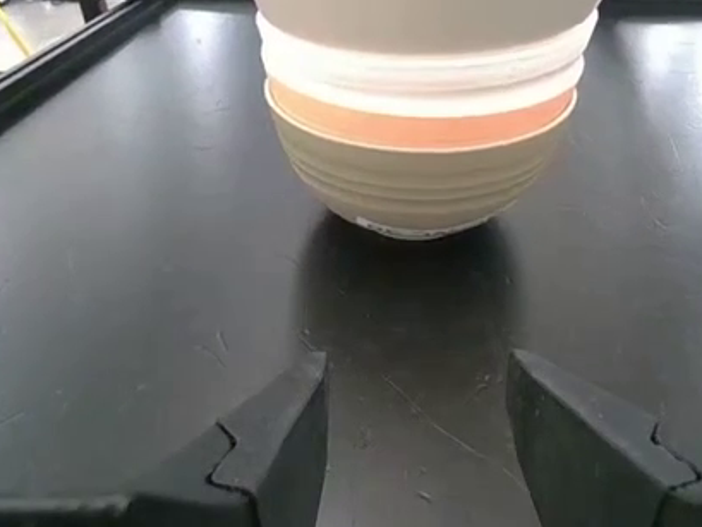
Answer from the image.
Question: Is the spot at pixel 7,174 or is the spot at pixel 447,395 the farther one from the camera?
Answer: The spot at pixel 7,174.

Question: closest to cam between the spot at pixel 84,407 and the spot at pixel 232,114?
Answer: The spot at pixel 84,407 is closest.

Question: Which is closest to the camera between the spot at pixel 198,302 and the spot at pixel 490,59?
Answer: The spot at pixel 490,59 is closest.

